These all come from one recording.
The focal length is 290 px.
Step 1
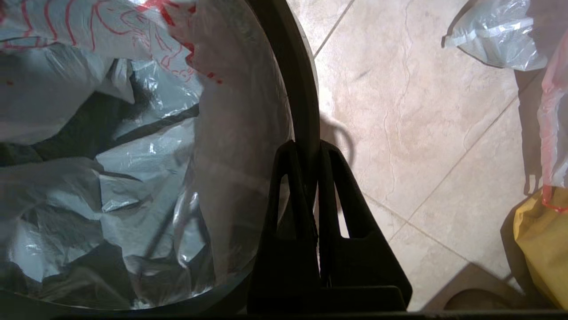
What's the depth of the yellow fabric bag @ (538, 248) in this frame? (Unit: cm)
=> 48.0cm
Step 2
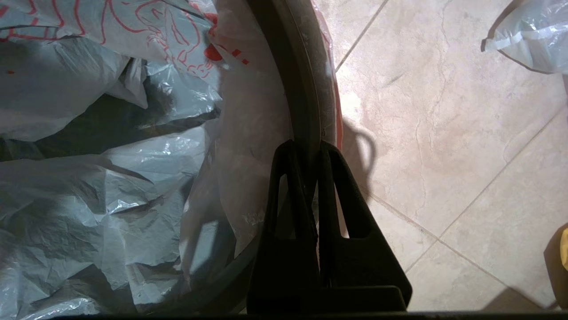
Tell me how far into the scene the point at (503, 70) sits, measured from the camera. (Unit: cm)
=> 39.7cm
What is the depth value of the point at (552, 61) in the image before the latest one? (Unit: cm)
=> 37.0cm
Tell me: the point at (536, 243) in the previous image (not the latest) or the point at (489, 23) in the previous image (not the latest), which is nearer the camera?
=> The point at (489, 23) in the previous image (not the latest)
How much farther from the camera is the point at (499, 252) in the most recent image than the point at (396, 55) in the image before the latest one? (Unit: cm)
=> 7.2cm
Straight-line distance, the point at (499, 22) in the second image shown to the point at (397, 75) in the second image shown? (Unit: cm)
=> 14.7cm
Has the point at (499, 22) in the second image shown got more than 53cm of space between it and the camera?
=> No
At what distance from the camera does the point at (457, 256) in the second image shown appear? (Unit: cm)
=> 49.1cm
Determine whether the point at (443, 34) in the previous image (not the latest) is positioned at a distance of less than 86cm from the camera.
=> Yes
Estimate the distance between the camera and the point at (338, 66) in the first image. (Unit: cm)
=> 41.7cm
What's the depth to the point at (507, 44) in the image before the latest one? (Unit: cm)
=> 38.3cm
